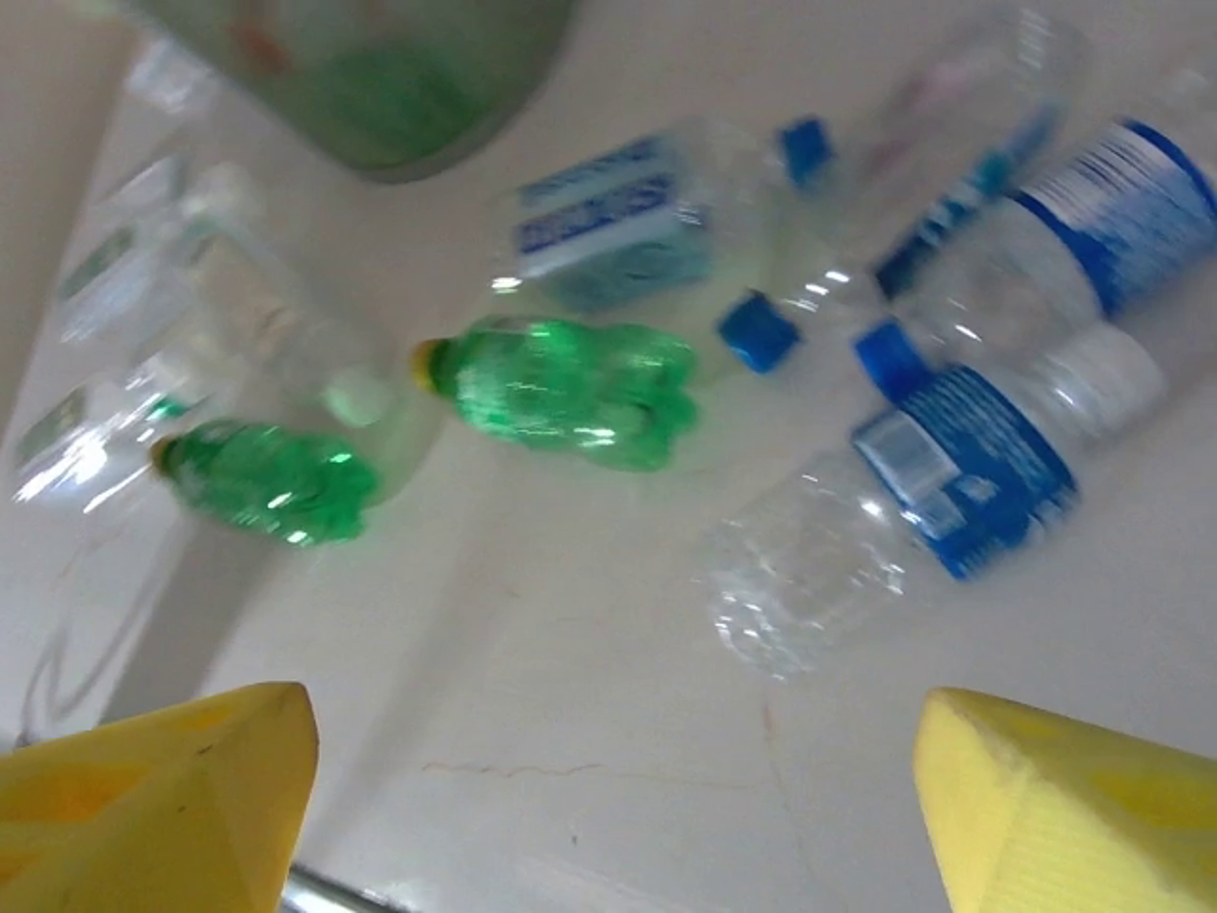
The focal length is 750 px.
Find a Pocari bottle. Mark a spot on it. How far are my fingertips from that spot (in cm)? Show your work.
Where the fingertips would meet: pixel (615, 723), depth ≈ 9.4 cm
Pocari bottle: pixel (1084, 246), depth ≈ 23.7 cm
Forward = object depth - fingertip depth = 23.7 - 9.4 = 14.3 cm
Right of the fingertips ≈ 15.3 cm
Down from the fingertips ≈ -10.1 cm
Distance = sqrt(forward^2 + right^2 + down^2) = sqrt(14.3^2 + 15.3^2 + (-10.1)^2) = 23.3 cm
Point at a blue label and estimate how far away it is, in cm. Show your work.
Pixel: (978, 480)
Edges: (914, 395), (1026, 544)
Size in the image = sqrt((1026 - 914)^2 + (544 - 395)^2) = 186 px
Real size ≈ 5.9 cm
Depth = focal length * real size / size in the image = 750 * 5.9 / 186 = 23.8 cm
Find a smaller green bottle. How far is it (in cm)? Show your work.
Pixel: (272, 480)
Edges: (254, 529), (272, 426)
Size in the image = sqrt((272 - 254)^2 + (529 - 426)^2) = 105 px
Real size ≈ 5.7 cm
Depth = focal length * real size / size in the image = 750 * 5.7 / 105 = 40.7 cm
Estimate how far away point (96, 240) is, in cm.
64.1
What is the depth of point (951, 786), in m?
0.086
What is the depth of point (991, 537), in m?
0.230
